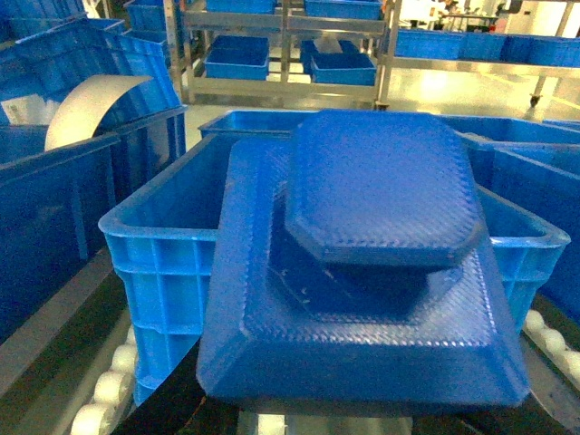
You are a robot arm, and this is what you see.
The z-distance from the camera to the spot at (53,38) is 57.5cm.
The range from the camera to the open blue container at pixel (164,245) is 23.0cm.
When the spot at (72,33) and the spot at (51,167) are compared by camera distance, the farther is the spot at (72,33).
